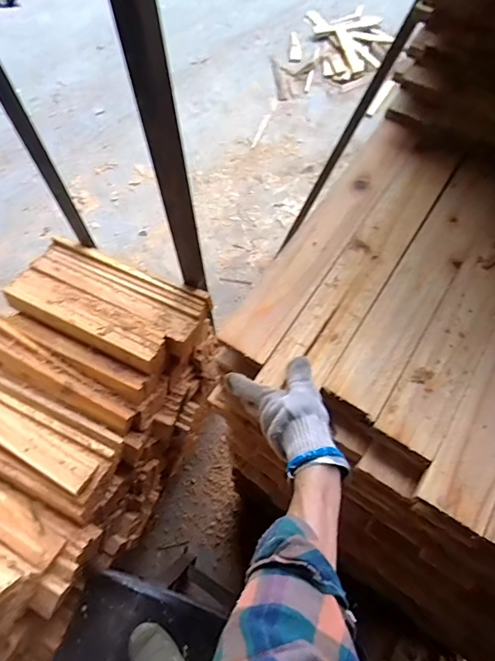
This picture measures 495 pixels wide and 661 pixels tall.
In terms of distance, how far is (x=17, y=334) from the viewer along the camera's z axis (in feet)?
3.915

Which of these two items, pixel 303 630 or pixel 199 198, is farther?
pixel 199 198

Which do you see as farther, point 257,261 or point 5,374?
point 257,261

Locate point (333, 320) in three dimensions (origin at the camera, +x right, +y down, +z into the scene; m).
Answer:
(0.112, -0.013, 0.567)

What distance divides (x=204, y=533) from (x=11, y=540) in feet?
3.238

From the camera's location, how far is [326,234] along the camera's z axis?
0.623 metres

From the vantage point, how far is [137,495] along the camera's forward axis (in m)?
1.274

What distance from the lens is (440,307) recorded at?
57.6 centimetres

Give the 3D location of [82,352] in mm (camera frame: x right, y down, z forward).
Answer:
(-450, 60, 1180)

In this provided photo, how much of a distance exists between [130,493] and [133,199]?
1.882m

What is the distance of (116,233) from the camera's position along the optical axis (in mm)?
2603

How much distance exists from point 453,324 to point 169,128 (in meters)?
0.602

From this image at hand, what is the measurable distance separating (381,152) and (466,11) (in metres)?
0.201

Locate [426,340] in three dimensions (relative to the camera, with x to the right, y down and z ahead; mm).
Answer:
(229, 13, 553)

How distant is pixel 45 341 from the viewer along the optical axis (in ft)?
3.914

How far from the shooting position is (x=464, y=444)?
49.7 centimetres

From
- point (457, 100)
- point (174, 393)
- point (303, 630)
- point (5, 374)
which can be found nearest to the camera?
point (303, 630)

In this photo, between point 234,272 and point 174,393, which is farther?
point 234,272

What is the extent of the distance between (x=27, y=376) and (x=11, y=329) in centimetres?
14.3

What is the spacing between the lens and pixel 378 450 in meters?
0.527

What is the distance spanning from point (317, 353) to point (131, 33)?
54.3cm

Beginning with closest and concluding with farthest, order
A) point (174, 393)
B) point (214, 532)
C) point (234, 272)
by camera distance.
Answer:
1. point (174, 393)
2. point (214, 532)
3. point (234, 272)

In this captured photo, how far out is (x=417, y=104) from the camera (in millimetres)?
720
